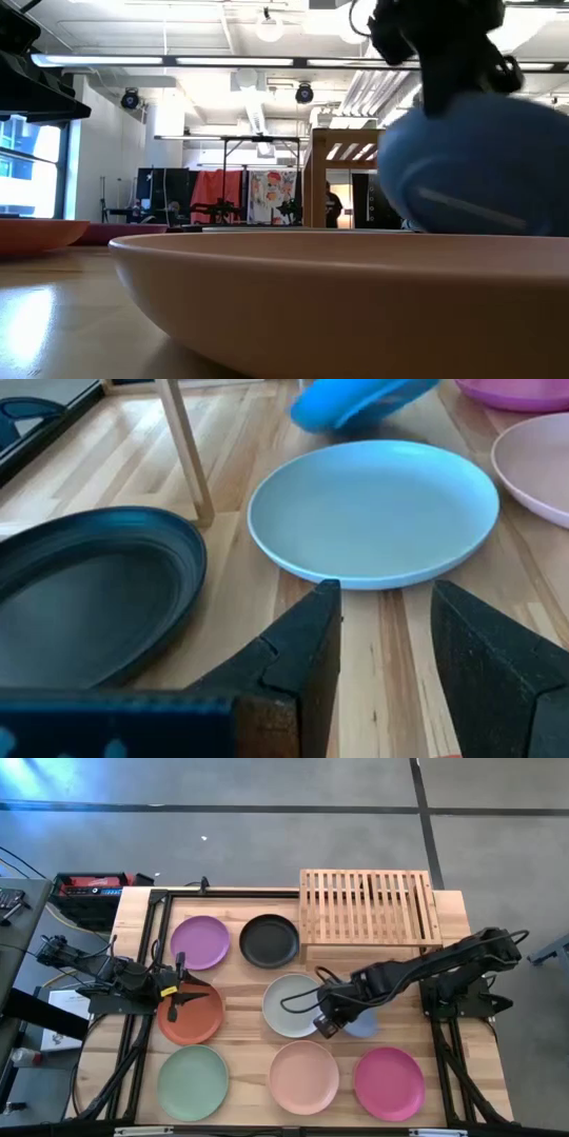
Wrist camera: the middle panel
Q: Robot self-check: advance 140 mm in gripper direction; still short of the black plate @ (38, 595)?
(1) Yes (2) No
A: (1) Yes
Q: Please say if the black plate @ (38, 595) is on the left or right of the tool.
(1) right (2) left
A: (2) left
